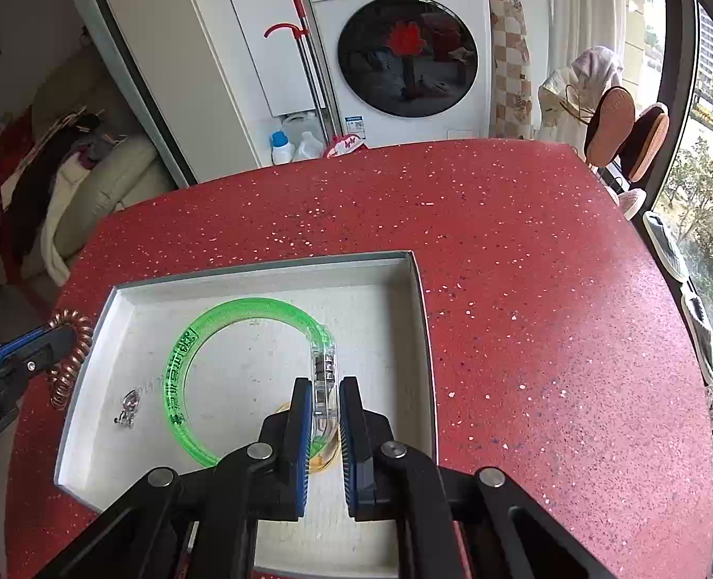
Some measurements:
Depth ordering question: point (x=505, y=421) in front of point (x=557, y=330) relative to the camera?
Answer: yes
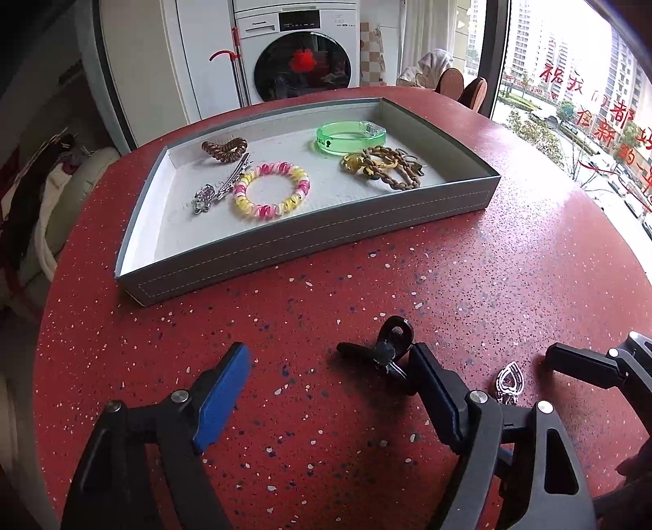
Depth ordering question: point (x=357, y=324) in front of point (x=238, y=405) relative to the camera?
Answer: no
